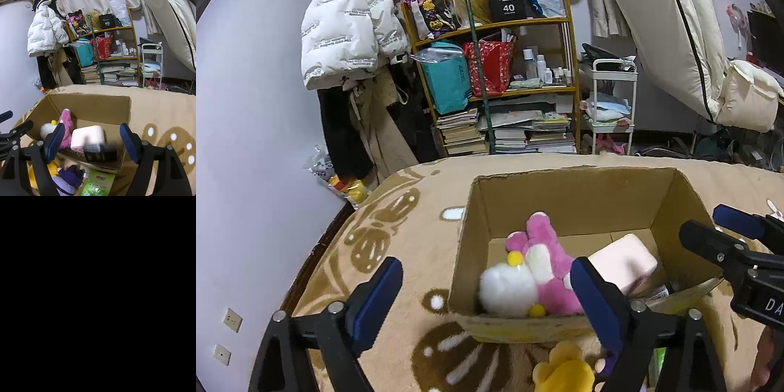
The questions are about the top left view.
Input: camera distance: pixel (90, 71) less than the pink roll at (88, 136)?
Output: no
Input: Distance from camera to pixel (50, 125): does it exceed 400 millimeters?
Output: no
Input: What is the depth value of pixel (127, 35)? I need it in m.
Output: approx. 0.905 meters
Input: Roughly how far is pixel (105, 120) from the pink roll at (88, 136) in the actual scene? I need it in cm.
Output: approx. 8.1 centimeters
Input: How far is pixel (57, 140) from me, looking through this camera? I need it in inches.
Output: approx. 3.2 inches
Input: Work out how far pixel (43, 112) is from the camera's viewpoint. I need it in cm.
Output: approx. 25.1 centimeters
